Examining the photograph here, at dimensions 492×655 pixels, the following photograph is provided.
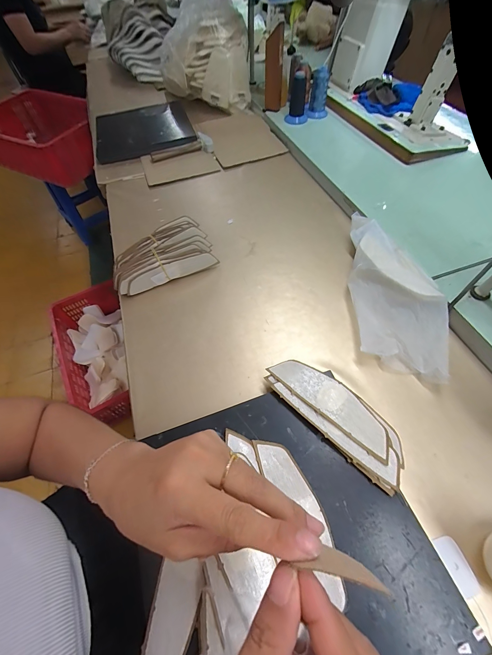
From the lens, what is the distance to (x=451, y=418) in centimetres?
38.5

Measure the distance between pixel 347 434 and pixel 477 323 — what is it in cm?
29.3

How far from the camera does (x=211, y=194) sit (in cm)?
70.7

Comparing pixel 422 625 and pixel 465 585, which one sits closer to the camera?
pixel 422 625

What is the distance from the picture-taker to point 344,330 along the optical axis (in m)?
0.471

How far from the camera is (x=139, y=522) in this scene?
16.6 centimetres

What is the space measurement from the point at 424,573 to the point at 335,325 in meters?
0.325

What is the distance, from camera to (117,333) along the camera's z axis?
4.101 feet

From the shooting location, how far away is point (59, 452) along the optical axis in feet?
0.902

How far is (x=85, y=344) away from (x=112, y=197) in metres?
0.769

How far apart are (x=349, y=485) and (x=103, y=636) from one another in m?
0.300

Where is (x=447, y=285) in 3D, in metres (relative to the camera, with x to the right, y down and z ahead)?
(0.346, -0.072, 0.474)

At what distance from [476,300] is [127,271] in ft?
1.984

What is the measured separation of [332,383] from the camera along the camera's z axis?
1.246ft

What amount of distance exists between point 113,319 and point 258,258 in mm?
998

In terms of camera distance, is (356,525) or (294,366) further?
(294,366)

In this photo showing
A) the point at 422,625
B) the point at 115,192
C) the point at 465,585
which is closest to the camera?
the point at 422,625

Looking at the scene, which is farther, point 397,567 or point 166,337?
point 166,337

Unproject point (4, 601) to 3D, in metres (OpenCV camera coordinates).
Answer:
(-0.155, 0.177, 0.178)

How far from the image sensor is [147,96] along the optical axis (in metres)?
1.062

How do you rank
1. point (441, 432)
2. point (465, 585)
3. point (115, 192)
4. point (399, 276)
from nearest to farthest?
point (465, 585) → point (441, 432) → point (399, 276) → point (115, 192)

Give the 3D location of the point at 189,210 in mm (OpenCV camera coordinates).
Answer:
(-139, -288, 682)

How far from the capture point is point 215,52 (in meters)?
0.852
